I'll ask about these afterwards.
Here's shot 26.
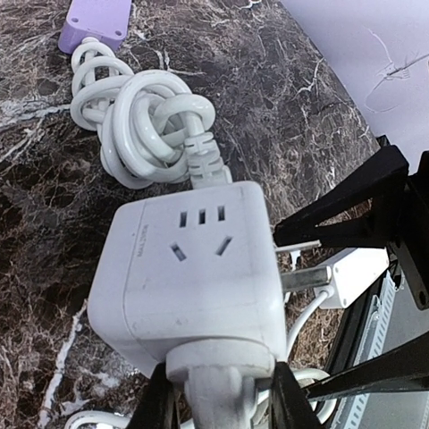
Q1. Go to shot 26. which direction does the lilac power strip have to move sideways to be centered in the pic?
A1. Right.

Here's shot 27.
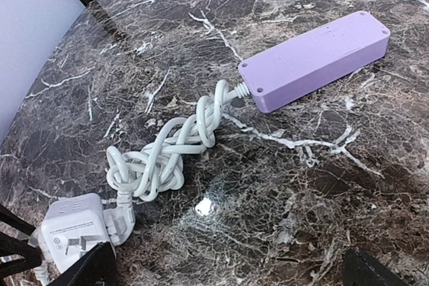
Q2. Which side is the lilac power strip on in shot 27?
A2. Right.

